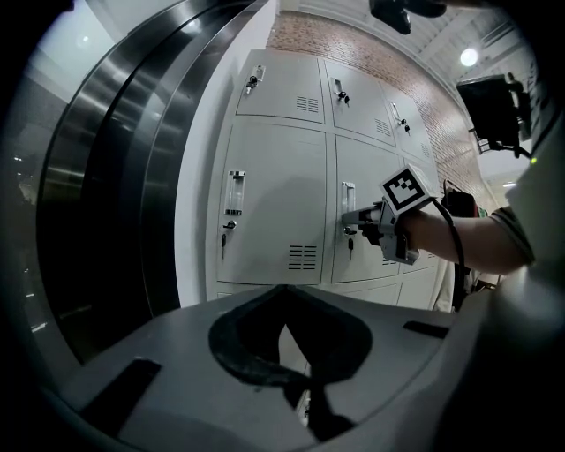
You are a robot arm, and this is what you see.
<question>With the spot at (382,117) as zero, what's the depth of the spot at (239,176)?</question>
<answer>around -5.6 cm</answer>
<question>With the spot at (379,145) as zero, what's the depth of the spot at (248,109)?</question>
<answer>around -4.8 cm</answer>
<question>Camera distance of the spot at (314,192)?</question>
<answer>around 31.9 cm</answer>
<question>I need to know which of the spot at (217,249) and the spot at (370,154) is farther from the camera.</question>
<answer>the spot at (370,154)</answer>
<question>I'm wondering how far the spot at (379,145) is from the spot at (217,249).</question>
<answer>around 57.2 cm</answer>
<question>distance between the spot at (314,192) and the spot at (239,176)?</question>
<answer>around 18.6 cm</answer>
